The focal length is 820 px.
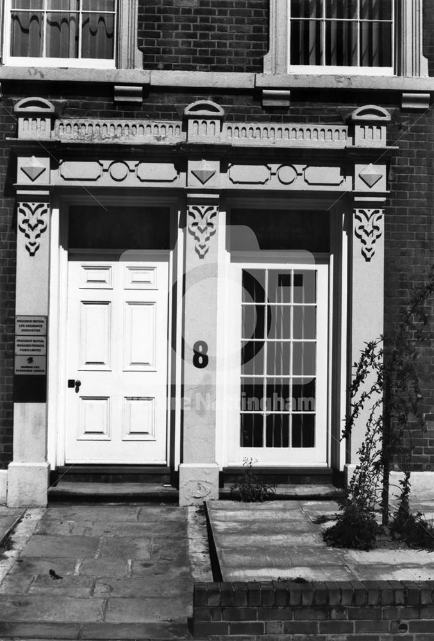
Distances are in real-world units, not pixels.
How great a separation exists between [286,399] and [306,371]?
37 centimetres

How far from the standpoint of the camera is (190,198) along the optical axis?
843cm

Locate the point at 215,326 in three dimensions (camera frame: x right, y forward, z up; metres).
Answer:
(-0.01, 8.48, -0.06)

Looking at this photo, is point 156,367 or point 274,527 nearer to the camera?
point 274,527

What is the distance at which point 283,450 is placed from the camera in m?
8.81

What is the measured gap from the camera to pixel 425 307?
339 inches

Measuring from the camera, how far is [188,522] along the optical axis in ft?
25.9

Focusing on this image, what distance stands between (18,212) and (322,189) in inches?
124

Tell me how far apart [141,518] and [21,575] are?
186 centimetres

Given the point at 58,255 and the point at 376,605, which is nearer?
the point at 376,605

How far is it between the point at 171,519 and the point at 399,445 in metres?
2.33

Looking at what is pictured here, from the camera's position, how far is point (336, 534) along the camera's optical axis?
6730 millimetres

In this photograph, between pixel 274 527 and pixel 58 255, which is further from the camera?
pixel 58 255

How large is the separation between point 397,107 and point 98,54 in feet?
10.7

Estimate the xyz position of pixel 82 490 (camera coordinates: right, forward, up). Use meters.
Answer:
(-1.38, 8.41, -1.75)

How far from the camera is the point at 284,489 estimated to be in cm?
854

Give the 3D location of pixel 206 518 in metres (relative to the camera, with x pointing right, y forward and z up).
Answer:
(-0.11, 7.90, -1.91)

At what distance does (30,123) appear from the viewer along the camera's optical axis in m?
8.38

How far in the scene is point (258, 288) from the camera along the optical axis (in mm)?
8836

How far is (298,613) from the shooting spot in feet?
17.0

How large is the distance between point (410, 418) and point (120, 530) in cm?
327

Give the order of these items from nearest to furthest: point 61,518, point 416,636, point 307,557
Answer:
point 416,636, point 307,557, point 61,518

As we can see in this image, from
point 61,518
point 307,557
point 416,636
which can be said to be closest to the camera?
point 416,636
